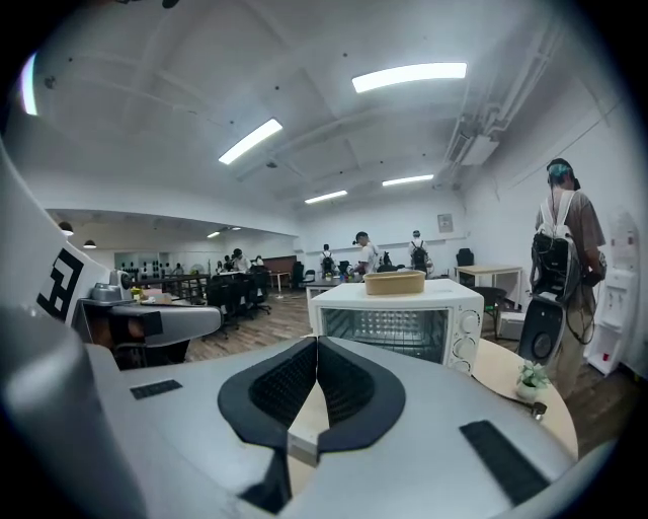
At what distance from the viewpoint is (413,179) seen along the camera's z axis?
2.848 meters

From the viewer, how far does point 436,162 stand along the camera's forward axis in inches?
108.16

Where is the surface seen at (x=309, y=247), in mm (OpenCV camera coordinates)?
(-433, -482, 5427)

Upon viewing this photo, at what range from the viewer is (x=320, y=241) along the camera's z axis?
205.28 inches

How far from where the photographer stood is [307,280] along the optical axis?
18.135 feet

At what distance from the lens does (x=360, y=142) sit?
252.5cm

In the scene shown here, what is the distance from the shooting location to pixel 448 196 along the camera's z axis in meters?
3.385

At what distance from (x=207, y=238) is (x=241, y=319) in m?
3.769

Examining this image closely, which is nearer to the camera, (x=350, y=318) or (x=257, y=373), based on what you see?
(x=257, y=373)

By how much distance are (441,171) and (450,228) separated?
5.114 feet

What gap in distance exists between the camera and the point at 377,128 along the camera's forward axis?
2133mm

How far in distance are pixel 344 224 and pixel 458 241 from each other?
11.156ft

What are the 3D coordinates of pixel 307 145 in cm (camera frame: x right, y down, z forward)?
(-26.7, -219.7, 249.1)

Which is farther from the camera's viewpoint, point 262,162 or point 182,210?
point 262,162

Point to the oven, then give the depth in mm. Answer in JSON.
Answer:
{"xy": [395, 315], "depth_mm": 540}

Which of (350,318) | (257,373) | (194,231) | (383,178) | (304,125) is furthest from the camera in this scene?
(194,231)

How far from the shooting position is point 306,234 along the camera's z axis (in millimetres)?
5420

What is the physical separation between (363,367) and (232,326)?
10.233 ft
